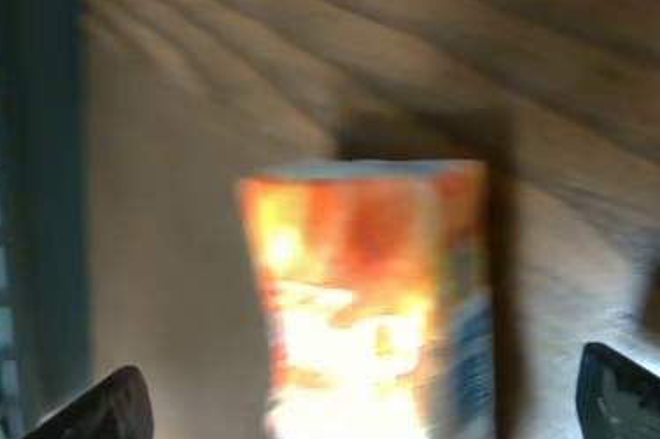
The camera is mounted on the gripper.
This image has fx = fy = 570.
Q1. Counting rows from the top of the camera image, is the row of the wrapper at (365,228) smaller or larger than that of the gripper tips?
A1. smaller

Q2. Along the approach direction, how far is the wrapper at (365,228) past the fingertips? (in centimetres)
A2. 2.6 cm

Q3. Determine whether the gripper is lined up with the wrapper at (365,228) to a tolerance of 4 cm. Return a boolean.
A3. true

